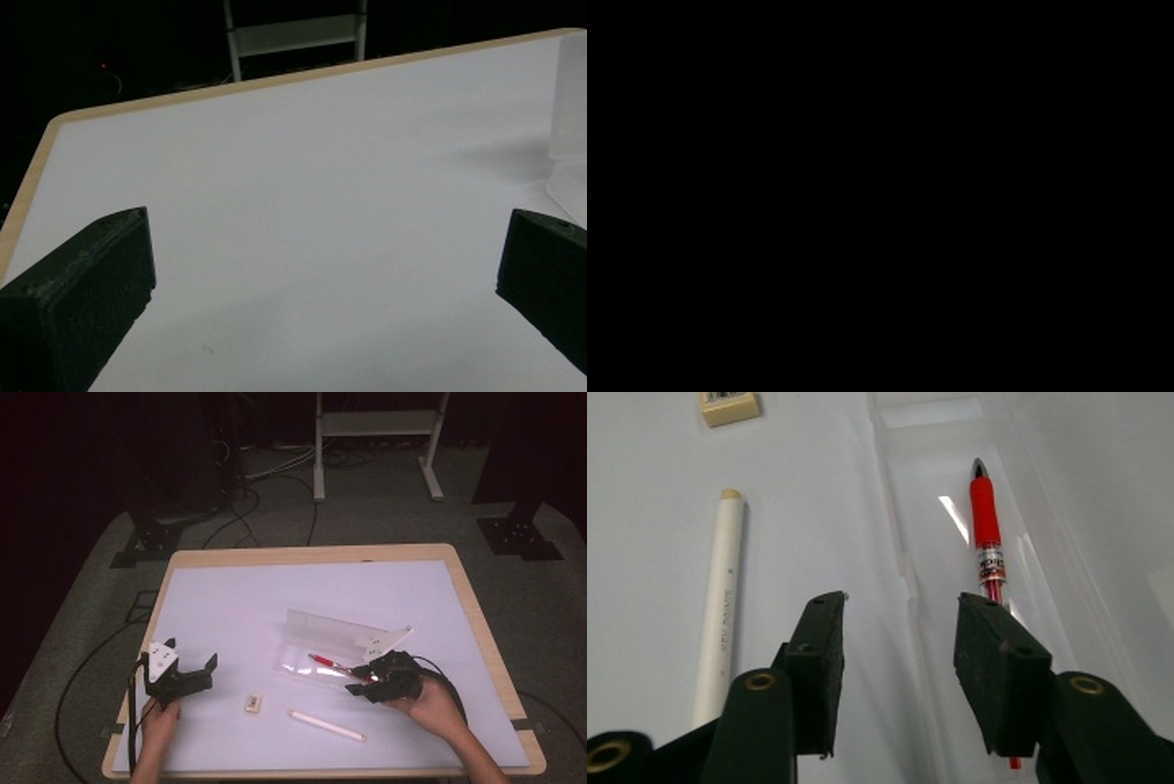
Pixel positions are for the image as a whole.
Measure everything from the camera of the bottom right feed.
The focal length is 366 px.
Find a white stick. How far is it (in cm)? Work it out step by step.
Pixel: (719, 601)
Opposite edges: (704, 607), (736, 611)
Span in the image = √((736 − 704)² + (611 − 607)²) = 32 px
True span ≈ 1.4 cm
Distance from the camera = focal length × true span ÷ span in the image = 366 × 1.4 ÷ 32 = 16.0 cm
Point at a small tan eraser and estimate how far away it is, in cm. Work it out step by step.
Pixel: (731, 408)
Opposite edges: (701, 409), (761, 409)
Span in the image = 761 − 701 = 60 px
True span ≈ 3.4 cm
Distance from the camera = focal length × true span ÷ span in the image = 366 × 3.4 ÷ 60 = 20.7 cm
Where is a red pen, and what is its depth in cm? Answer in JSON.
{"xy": [986, 525], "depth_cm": 17.2}
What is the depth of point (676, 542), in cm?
19.0
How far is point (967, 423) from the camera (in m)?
0.213
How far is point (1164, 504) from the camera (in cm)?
18.5
